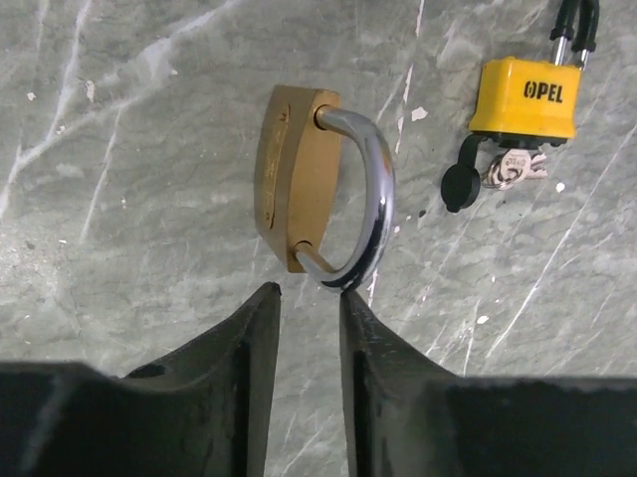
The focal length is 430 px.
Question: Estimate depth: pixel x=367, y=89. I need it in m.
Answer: Close to 0.200 metres.

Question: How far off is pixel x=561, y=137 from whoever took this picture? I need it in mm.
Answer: Roughly 206 millimetres.

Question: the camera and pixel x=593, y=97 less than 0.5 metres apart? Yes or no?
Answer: yes

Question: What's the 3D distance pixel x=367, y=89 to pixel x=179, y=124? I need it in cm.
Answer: I get 8.6 centimetres.

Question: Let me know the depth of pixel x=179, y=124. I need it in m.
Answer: It's about 0.180 metres away.

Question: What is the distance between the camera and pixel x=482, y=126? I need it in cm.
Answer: 20.8 centimetres.

